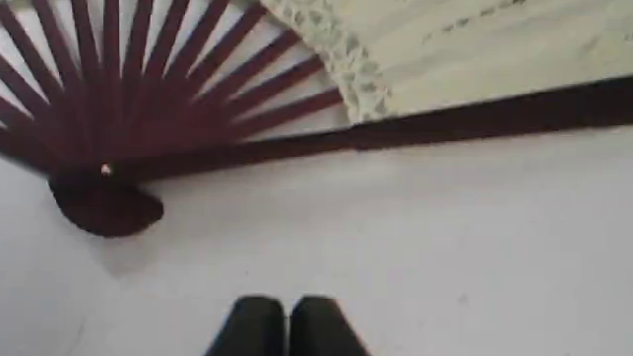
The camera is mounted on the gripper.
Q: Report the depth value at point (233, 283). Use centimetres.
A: roughly 40.4 centimetres
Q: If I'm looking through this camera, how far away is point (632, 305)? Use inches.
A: roughly 16.2 inches
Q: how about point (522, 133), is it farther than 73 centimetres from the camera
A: nope
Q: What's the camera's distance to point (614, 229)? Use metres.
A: roughly 0.423 metres
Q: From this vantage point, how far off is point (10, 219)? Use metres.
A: roughly 0.407 metres
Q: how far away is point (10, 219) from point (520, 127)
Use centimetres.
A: roughly 24.2 centimetres
